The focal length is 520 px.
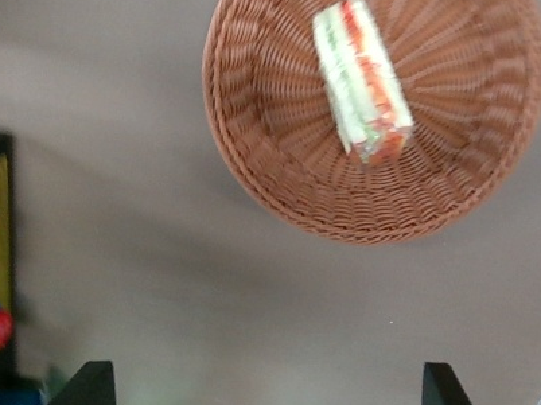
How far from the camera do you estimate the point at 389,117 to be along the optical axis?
381mm

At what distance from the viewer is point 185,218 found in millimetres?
582

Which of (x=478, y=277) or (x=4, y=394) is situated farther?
(x=4, y=394)

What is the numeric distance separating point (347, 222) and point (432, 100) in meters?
0.141

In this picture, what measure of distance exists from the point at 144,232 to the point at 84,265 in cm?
9.0

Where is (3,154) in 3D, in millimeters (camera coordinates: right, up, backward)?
(-276, 50, -562)

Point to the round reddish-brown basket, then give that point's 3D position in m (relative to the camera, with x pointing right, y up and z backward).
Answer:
(269, 155), at (0.000, 0.046, -0.514)

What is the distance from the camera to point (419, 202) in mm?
498

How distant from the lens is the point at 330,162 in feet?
1.689

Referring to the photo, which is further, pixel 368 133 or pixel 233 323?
pixel 233 323

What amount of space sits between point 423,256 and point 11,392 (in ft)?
1.697

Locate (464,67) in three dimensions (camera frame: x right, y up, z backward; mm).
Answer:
(179, 124, -467)

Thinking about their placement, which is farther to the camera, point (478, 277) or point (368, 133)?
point (478, 277)

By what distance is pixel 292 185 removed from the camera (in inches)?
20.25

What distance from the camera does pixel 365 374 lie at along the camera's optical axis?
0.623m

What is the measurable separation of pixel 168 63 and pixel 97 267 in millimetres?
255

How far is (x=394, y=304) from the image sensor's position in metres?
0.581

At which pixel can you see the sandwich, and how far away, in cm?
(362, 77), 40.8 cm

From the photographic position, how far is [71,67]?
538 mm
